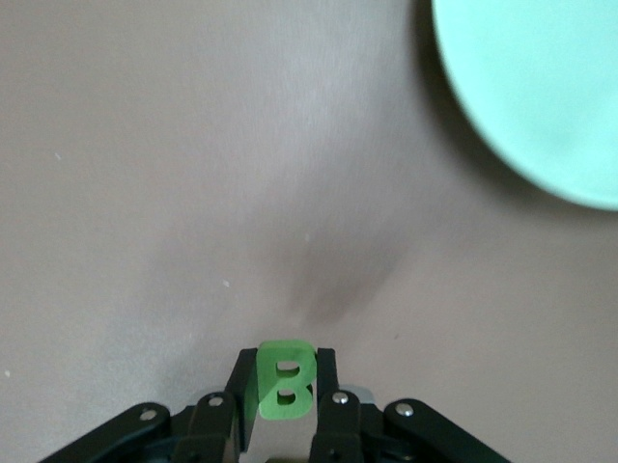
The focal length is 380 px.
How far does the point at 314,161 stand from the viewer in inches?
7.65

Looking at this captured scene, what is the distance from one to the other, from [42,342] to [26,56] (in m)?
0.147

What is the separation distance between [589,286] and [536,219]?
1.99 inches

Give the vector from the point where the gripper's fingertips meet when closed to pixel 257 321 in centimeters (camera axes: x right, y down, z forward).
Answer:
(-1.8, -1.2, 3.8)

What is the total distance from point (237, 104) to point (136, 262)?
98 millimetres

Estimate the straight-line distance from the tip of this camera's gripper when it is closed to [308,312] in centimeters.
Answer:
4.3

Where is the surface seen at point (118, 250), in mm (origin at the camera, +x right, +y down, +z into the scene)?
(-101, 9, 195)

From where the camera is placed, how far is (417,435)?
0.318ft

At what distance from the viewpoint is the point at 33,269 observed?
0.637ft

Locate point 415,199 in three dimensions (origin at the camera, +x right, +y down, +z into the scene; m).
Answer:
(0.055, -0.018, 0.198)

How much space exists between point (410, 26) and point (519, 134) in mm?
78

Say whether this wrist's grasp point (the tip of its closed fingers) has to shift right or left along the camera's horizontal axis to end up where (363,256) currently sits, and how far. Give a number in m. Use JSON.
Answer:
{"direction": "right", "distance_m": 0.039}

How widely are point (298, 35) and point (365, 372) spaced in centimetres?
18.3

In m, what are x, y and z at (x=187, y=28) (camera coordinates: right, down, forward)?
(-0.061, -0.102, 0.185)

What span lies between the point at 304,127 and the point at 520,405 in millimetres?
199

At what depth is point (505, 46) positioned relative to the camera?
0.617 ft

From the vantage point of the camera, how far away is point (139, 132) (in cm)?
18.9

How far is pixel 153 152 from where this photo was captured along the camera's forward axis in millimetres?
191

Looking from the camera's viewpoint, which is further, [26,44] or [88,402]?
[88,402]

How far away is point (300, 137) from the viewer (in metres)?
0.193

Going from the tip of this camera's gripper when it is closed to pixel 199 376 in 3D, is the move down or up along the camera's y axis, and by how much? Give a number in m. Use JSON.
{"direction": "down", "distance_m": 0.019}

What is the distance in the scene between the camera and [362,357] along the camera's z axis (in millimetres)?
207

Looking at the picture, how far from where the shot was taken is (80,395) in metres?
0.202

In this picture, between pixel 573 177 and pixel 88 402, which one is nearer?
pixel 573 177
